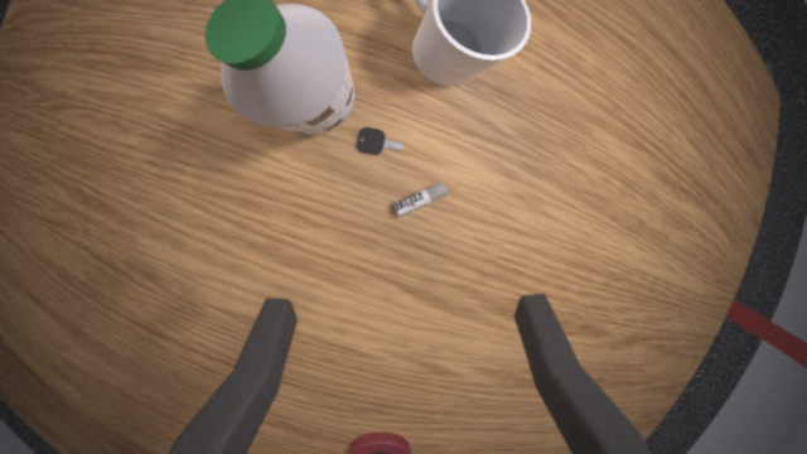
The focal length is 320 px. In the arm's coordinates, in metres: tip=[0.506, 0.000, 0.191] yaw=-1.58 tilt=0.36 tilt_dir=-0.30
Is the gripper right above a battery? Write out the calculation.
Battery: pixel (421, 198)
Spot straight below the gripper: (381, 202)
Offset right in the picture ≈ 0.037 m
Offset up in the picture ≈ 0.005 m
Picture right, in the arm's axes = (cos(yaw), sin(yaw)) = (cos(-1.58), sin(-1.58)) = (-0.009, -1.000)
Picture up, in the arm's axes = (-sin(yaw), cos(yaw)) = (1.000, -0.009)
Move = offset right × picture right + offset up × picture up = 0.037 × (-0.009, -1.000) + 0.005 × (1.000, -0.009) = (0.005, -0.037) m
New position = tip + move = (0.506, 0.000) + (0.005, -0.037) = (0.511, -0.037) m
Length of the move = √(0.005² + (-0.037)²) = 0.037 m
Lined up (within 0.02 m)? 0.037 ≥ 0.02, so no
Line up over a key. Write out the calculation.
Key: pixel (375, 141)
Spot straight below the gripper: (381, 202)
Offset right in the picture ≈ -0.004 m
Offset up in the picture ≈ 0.057 m
Picture right, in the arm's axes = (cos(yaw), sin(yaw)) = (cos(-1.58), sin(-1.58)) = (-0.009, -1.000)
Picture up, in the arm's axes = (-sin(yaw), cos(yaw)) = (1.000, -0.009)
Move = offset right × picture right + offset up × picture up = -0.004 × (-0.009, -1.000) + 0.057 × (1.000, -0.009) = (0.057, 0.003) m
New position = tip + move = (0.506, 0.000) + (0.057, 0.003) = (0.563, 0.003) m
Length of the move = √(0.057² + 0.003²) = 0.057 m
Lined up before moving (within 0.02 m)? 0.057 ≥ 0.02, so no
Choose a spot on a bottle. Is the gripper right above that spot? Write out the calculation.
Bottle: pixel (289, 73)
Spot straight below the gripper: (381, 202)
Offset right in the picture ≈ -0.044 m
Offset up in the picture ≈ 0.088 m
Picture right, in the arm's axes = (cos(yaw), sin(yaw)) = (cos(-1.58), sin(-1.58)) = (-0.009, -1.000)
Picture up, in the arm's axes = (-sin(yaw), cos(yaw)) = (1.000, -0.009)
Move = offset right × picture right + offset up × picture up = -0.044 × (-0.009, -1.000) + 0.088 × (1.000, -0.009) = (0.088, 0.043) m
New position = tip + move = (0.506, 0.000) + (0.088, 0.043) = (0.594, 0.043) m
Length of the move = √(0.088² + 0.043²) = 0.098 m
Lined up (within 0.02 m)? 0.098 ≥ 0.02, so no
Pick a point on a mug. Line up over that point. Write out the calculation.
Mug: pixel (473, 32)
Spot straight below the gripper: (381, 202)
Offset right in the picture ≈ 0.091 m
Offset up in the picture ≈ 0.166 m
Picture right, in the arm's axes = (cos(yaw), sin(yaw)) = (cos(-1.58), sin(-1.58)) = (-0.009, -1.000)
Picture up, in the arm's axes = (-sin(yaw), cos(yaw)) = (1.000, -0.009)
Move = offset right × picture right + offset up × picture up = 0.091 × (-0.009, -1.000) + 0.166 × (1.000, -0.009) = (0.165, -0.092) m
New position = tip + move = (0.506, 0.000) + (0.165, -0.092) = (0.671, -0.092) m
Length of the move = √(0.165² + (-0.092)²) = 0.189 m
Lined up before moving (within 0.02 m)? 0.189 ≥ 0.02, so no
